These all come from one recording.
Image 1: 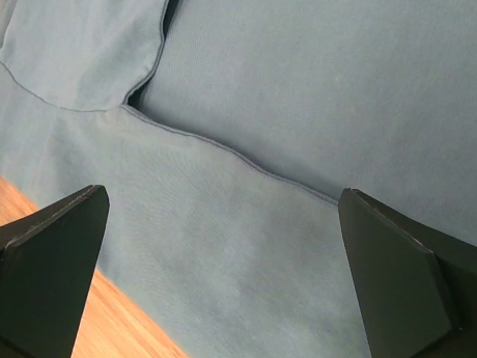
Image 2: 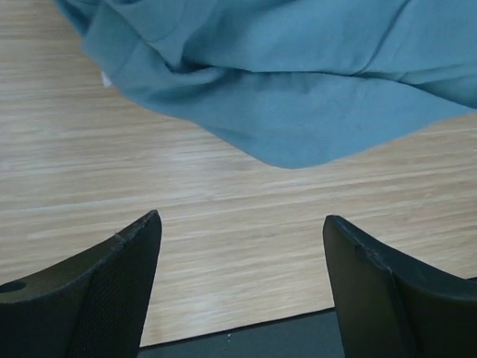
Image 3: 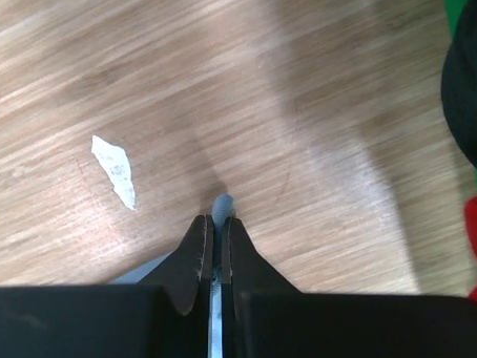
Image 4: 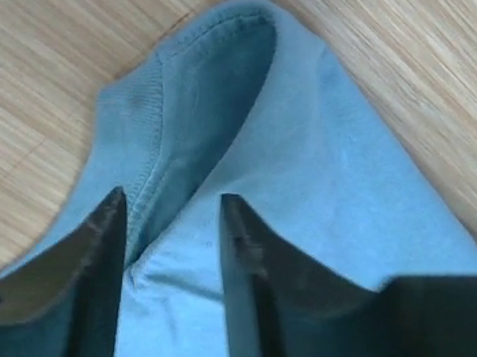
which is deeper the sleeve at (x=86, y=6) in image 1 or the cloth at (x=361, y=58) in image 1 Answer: the sleeve
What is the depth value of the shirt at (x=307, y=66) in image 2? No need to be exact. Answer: 21 cm
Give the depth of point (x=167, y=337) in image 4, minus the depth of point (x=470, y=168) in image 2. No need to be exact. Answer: -9 cm
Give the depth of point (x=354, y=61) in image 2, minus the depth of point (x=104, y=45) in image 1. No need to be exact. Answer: -7 cm
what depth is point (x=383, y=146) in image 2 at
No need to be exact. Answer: 28 cm
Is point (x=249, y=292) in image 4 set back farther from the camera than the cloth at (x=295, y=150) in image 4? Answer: no
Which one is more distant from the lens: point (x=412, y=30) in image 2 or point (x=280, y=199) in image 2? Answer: point (x=280, y=199) in image 2
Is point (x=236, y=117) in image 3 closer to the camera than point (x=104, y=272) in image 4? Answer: no
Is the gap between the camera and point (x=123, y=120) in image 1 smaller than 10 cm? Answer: no
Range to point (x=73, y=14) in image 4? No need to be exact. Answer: 15 cm
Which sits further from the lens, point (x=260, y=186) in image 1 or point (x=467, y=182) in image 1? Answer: point (x=260, y=186) in image 1
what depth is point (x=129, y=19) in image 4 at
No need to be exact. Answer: 16 cm
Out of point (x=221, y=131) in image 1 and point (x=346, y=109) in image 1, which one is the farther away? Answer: point (x=221, y=131) in image 1
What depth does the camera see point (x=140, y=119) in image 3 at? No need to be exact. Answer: 13 cm
